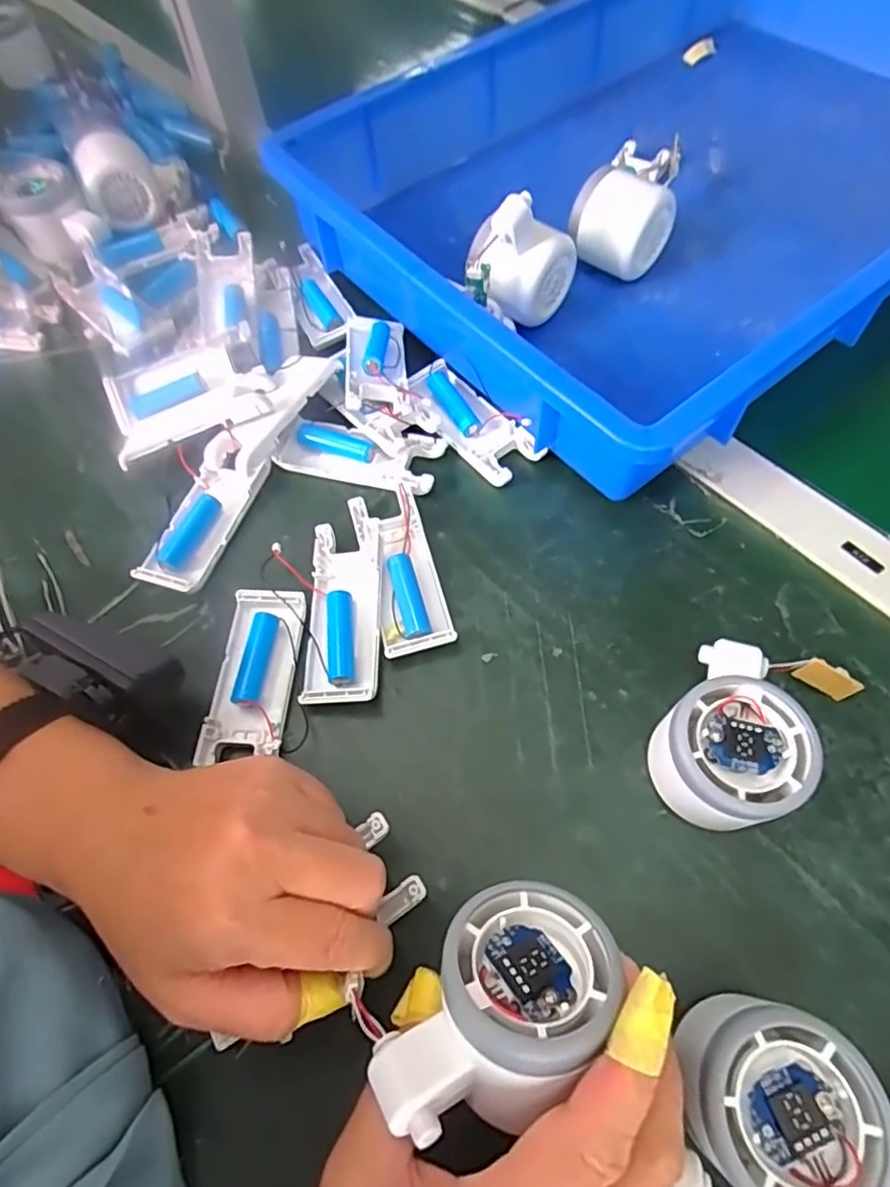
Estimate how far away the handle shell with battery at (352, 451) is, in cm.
38.4
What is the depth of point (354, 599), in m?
0.33
